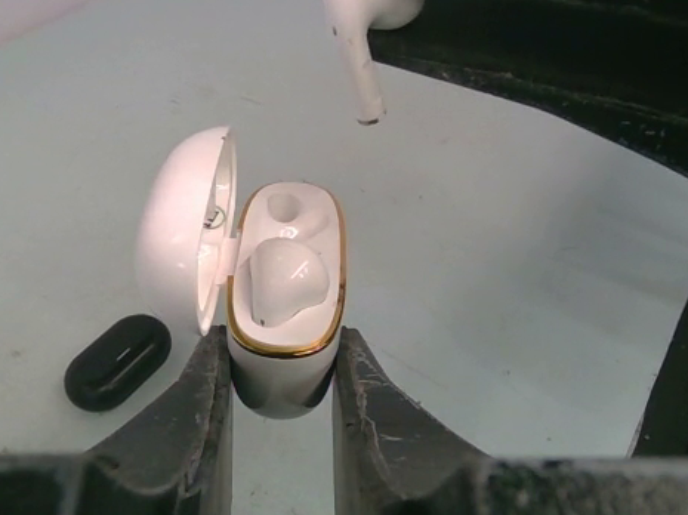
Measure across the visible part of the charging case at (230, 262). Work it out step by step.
Physical size: about 4.1 cm
Opposite edges: (145, 208), (339, 331)
Apparent size = sqrt((339 - 145)^2 + (331 - 208)^2) = 230 px
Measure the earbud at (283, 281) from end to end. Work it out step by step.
Physical size: about 1.4 cm
Opposite edges: (250, 284), (328, 279)
Apparent size = sqrt((328 - 250)^2 + (284 - 279)^2) = 78 px
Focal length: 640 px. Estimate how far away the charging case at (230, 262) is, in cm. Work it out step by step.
Distance from the camera = focal length * physical size / apparent size = 640 * 4.1 / 230 = 11.4 cm
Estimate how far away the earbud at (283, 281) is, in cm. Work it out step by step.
Distance from the camera = focal length * physical size / apparent size = 640 * 1.4 / 78 = 11.5 cm
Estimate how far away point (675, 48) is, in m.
0.108
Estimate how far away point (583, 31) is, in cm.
11.1
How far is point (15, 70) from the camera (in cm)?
65.5
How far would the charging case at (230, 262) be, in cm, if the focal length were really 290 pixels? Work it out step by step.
Distance from the camera = focal length * physical size / apparent size = 290 * 4.1 / 230 = 5.2 cm
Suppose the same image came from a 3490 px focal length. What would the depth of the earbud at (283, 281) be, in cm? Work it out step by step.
Distance from the camera = focal length * physical size / apparent size = 3490 * 1.4 / 78 = 62.6 cm
